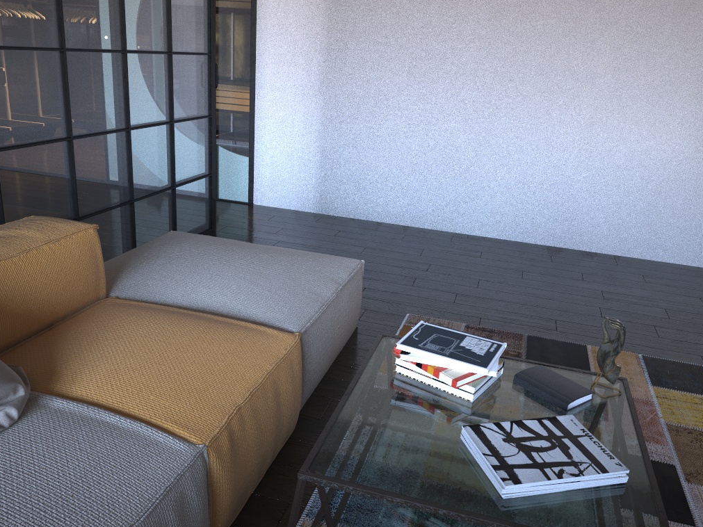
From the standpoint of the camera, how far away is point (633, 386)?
2.62m

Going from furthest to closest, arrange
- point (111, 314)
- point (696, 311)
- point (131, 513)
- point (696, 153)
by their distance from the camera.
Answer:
point (696, 153)
point (696, 311)
point (111, 314)
point (131, 513)

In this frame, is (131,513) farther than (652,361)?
No

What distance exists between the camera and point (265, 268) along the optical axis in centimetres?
255

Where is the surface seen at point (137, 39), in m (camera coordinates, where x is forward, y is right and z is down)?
(3.12, -1.08, -1.13)

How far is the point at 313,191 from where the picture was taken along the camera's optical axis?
5.00 m

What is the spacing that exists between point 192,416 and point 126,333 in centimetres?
46

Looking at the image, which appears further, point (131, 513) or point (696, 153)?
point (696, 153)

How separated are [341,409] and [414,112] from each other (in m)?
3.41

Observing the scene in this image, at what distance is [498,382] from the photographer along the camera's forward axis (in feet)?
5.78

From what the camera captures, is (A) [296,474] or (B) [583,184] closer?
(A) [296,474]

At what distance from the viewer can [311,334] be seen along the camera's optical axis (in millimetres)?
2228

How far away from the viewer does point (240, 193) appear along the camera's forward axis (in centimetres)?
521

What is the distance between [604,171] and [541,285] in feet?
3.80

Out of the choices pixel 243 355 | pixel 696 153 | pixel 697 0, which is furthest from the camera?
pixel 696 153

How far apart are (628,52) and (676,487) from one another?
10.1 ft

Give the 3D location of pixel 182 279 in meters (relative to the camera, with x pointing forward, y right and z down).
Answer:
(2.40, -0.66, 0.06)

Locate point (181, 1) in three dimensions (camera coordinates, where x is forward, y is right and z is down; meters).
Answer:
(3.45, -0.95, -1.47)

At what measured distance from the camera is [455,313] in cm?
327

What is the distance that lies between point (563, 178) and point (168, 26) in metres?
2.83

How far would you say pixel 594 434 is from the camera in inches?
60.7

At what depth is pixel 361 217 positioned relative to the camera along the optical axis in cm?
495

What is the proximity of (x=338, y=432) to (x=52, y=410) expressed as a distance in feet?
2.25
